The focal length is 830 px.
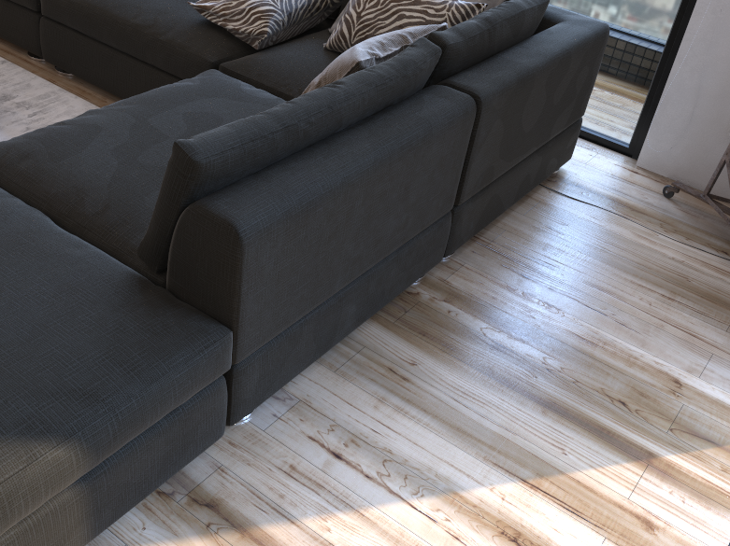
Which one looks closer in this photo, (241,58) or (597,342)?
(597,342)

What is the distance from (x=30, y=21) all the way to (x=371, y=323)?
2.06 meters

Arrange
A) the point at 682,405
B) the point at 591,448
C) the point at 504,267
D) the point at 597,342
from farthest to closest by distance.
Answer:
the point at 504,267, the point at 597,342, the point at 682,405, the point at 591,448

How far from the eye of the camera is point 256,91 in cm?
263

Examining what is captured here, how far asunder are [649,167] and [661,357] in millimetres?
1218

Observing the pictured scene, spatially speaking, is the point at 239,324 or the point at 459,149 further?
the point at 459,149

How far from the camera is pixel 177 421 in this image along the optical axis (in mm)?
1674

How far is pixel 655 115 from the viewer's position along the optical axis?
129 inches

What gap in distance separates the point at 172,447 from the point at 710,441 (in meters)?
1.35

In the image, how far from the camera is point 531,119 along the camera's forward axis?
2671 millimetres

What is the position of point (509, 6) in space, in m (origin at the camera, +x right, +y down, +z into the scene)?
(0.45, -0.83, 2.59)

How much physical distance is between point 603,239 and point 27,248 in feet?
6.26

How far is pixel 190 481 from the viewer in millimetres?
1806

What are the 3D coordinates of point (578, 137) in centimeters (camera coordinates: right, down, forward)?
(82, -52, 323)

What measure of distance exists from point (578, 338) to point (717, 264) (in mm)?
759

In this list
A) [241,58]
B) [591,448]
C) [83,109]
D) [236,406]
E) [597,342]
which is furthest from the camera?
[83,109]

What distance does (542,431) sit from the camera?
209cm

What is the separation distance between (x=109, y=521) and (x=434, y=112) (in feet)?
4.09

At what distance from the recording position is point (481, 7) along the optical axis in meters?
2.72

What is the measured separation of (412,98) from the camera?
2198mm

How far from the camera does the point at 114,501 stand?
1.61 meters

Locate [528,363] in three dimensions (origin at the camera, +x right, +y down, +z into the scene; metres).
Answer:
(0.45, 0.25, 2.29)

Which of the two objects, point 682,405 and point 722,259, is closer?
point 682,405
